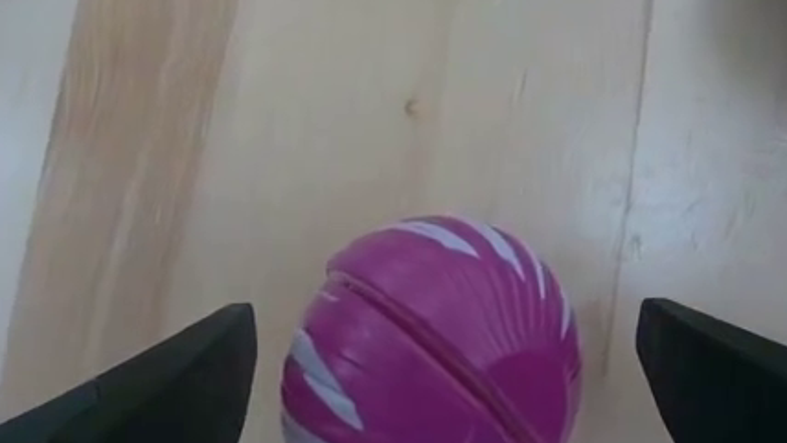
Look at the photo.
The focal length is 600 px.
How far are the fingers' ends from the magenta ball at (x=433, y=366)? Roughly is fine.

~3 centimeters.

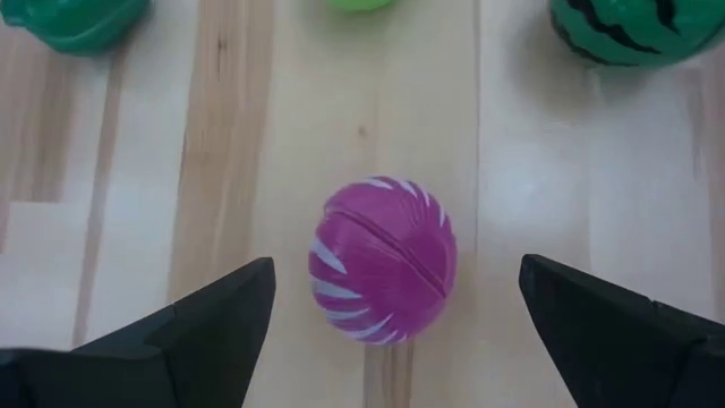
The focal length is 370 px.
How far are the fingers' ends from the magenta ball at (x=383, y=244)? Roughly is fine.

~1 centimeter.

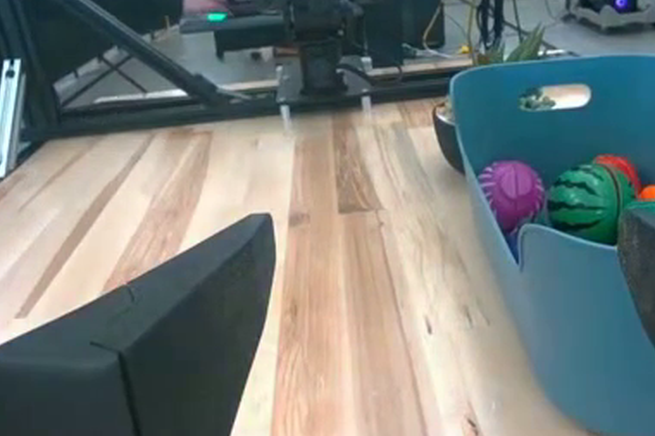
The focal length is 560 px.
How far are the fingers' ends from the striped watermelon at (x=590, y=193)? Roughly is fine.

~30 centimeters.

